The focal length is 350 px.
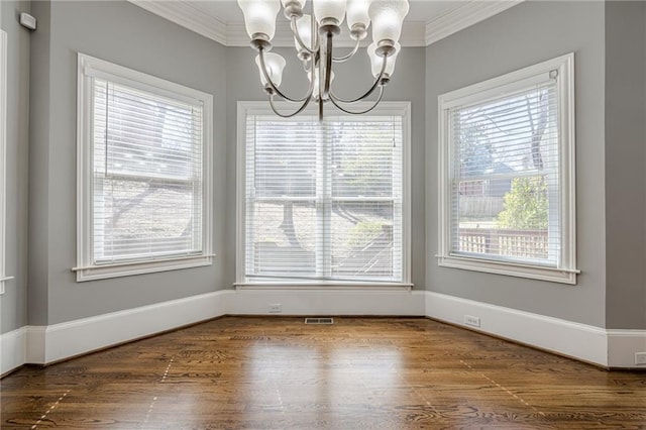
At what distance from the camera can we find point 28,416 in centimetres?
186

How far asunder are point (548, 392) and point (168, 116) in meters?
3.55

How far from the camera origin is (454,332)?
3182 millimetres

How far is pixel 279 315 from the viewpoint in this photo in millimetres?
3590

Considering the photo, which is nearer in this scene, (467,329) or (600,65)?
(600,65)

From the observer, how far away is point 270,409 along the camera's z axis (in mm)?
1923

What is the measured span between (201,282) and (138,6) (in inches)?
98.0

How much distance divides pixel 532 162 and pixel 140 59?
11.0 ft

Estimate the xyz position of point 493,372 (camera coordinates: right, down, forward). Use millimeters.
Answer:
(1145, 1064, 2369)

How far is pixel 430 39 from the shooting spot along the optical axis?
351cm

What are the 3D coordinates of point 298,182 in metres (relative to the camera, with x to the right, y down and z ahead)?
(-0.25, -0.33, 3.59)

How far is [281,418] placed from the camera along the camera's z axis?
6.04 ft

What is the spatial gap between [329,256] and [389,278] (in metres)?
0.65

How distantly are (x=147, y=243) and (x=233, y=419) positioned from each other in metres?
1.81

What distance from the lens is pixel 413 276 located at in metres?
3.61

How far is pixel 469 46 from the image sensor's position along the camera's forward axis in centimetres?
326

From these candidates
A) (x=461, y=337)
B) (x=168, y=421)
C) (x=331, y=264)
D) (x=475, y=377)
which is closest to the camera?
(x=168, y=421)

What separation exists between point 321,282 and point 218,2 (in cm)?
280

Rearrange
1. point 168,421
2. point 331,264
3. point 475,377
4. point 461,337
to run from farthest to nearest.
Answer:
point 331,264, point 461,337, point 475,377, point 168,421

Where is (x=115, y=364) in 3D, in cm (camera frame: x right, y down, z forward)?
(-146, 106, 248)

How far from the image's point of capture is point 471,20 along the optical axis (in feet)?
10.6

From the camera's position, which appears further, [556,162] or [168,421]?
[556,162]

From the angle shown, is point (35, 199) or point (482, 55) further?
point (482, 55)
